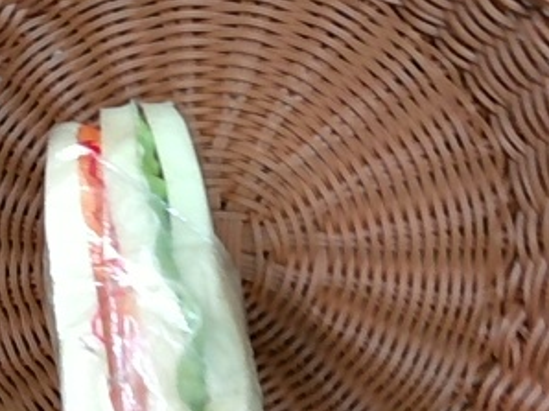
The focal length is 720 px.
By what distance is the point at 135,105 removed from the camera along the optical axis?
241 mm

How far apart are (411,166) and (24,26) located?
0.501 feet

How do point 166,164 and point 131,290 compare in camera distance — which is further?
point 166,164

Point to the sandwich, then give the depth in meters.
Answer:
[148, 367], 0.186 meters

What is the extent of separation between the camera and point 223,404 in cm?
18.2

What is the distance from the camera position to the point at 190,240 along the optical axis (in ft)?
0.70

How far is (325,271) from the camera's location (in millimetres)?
269

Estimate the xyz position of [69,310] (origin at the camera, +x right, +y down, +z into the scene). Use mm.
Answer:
(-59, 30, 201)

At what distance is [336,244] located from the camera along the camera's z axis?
0.27 meters

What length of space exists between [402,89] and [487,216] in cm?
5.6

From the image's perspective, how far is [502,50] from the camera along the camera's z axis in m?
0.24

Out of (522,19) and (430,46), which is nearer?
(522,19)

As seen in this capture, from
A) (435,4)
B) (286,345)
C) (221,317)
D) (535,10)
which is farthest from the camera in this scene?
(286,345)

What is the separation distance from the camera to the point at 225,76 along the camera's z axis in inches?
10.23

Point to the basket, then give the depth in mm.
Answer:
(455, 148), 264 mm

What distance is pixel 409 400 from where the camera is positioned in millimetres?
273

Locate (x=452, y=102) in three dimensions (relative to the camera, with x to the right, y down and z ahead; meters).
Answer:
(0.064, -0.038, 0.264)

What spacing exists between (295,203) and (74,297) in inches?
3.77

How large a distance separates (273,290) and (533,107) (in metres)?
0.11
